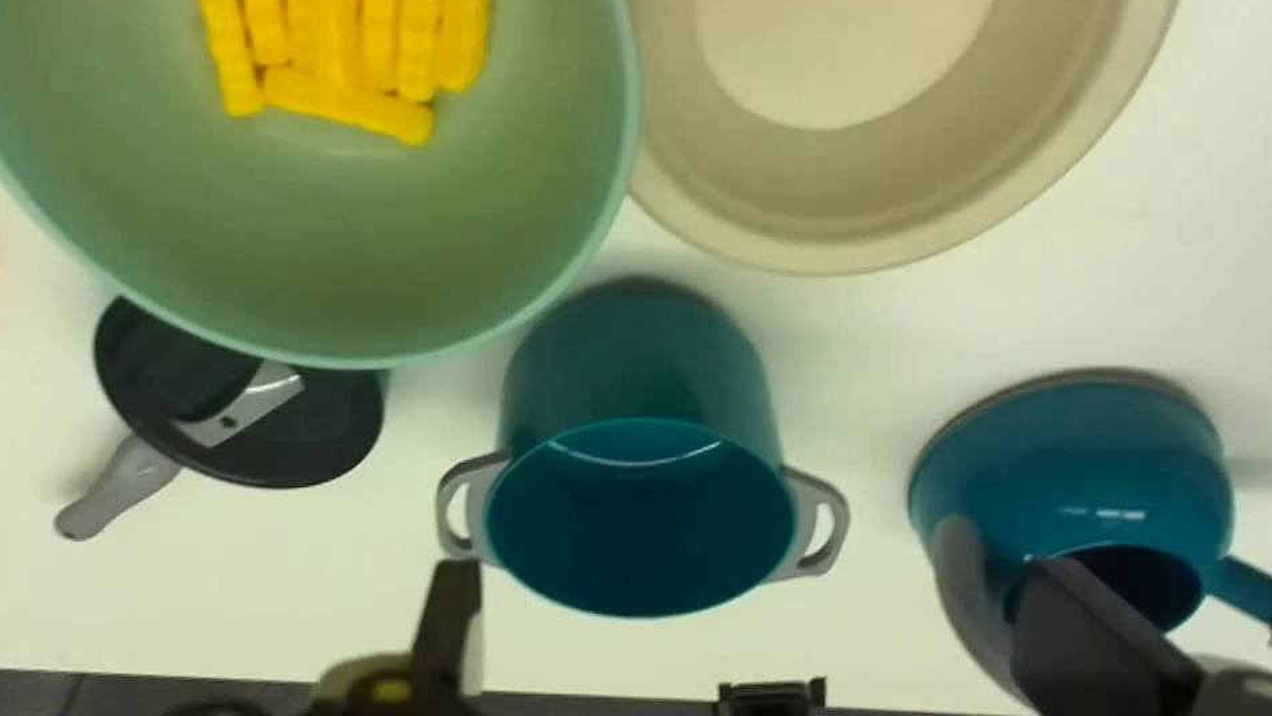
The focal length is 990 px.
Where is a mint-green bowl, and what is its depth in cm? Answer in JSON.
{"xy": [322, 244], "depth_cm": 31.1}
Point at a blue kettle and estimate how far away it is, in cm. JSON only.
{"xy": [1076, 473], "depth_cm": 38.5}
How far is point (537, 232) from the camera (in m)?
0.290
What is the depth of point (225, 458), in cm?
41.3
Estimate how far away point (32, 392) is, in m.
0.442
